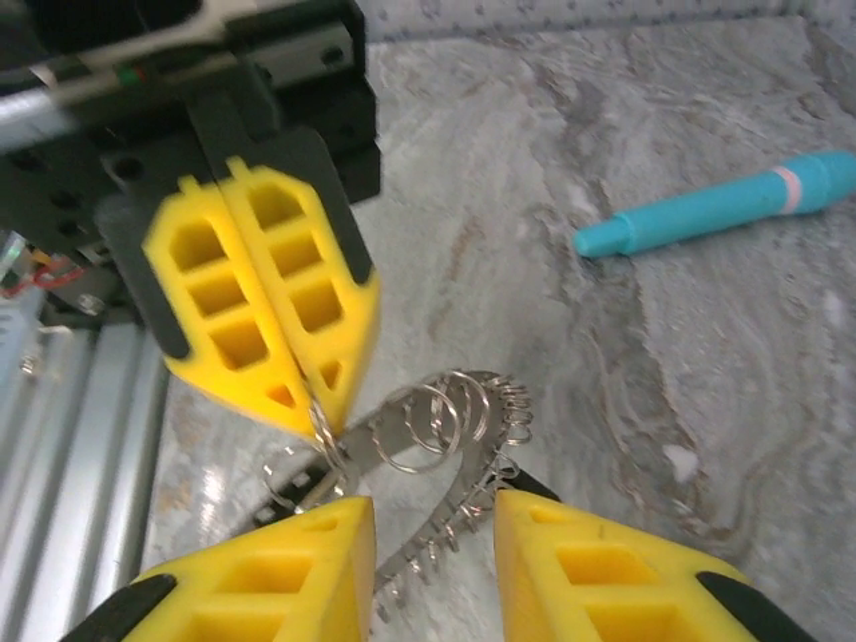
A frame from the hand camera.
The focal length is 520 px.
With respect to the gripper, is the teal pen located on the left or on the right? Answer: Right.
After going 20 cm forward, am I still short of the teal pen? Answer: Yes.
